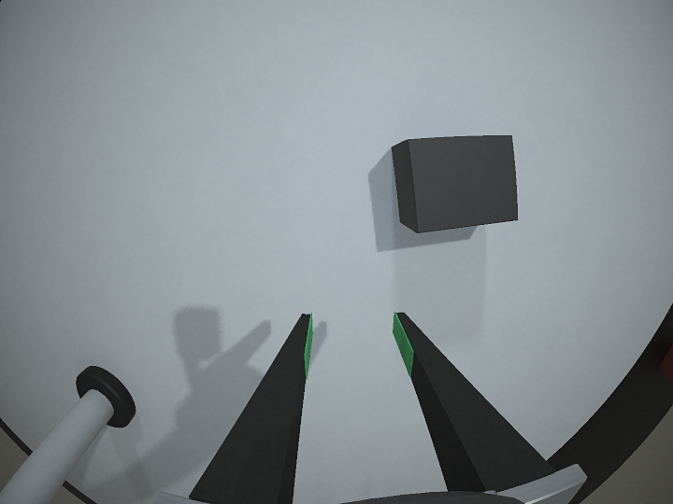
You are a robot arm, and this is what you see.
estimated 3D distance, the surface at (526, 48) to the box @ (455, 182):
18.4 cm
the surface at (357, 194)-the box @ (455, 182) closer to camera:
the box @ (455, 182)
the surface at (315, 43) vs the surface at (194, 218) nearer:
the surface at (315, 43)
